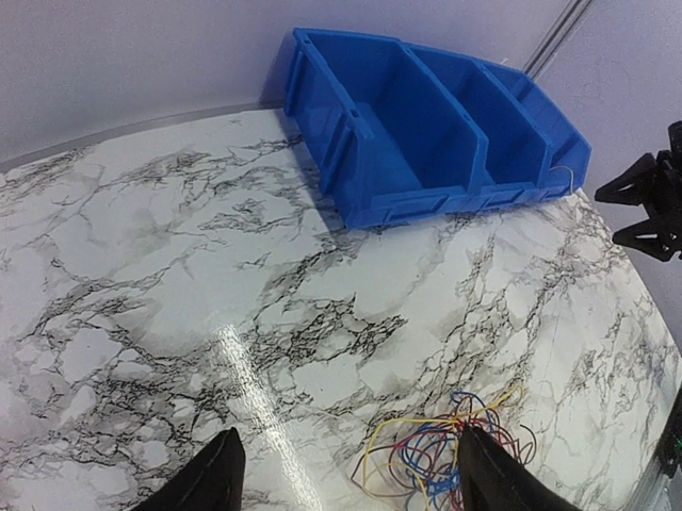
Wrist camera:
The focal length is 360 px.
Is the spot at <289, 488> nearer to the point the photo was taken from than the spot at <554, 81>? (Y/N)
Y
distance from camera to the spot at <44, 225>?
26.7cm
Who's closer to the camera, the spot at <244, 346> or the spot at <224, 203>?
the spot at <244, 346>
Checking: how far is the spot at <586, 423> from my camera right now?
35.0cm
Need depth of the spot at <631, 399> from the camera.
39.5cm
